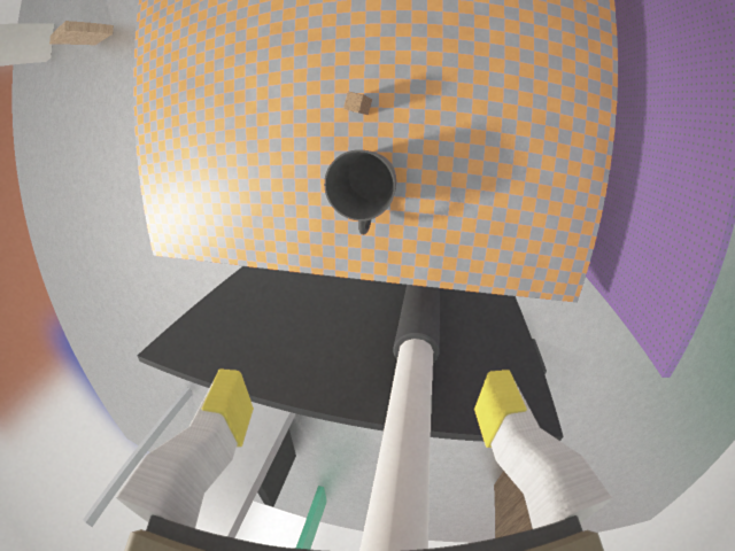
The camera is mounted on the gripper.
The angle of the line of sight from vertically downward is 28°.
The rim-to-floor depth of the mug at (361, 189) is 8.7 centimeters.
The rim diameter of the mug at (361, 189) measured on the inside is 9.2 centimeters.
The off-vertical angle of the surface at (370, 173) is 90°.
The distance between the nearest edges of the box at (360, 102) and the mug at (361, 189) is 5.3 centimeters.
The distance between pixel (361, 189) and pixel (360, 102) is 14.9 centimeters.
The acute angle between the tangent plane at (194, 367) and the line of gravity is 0°.
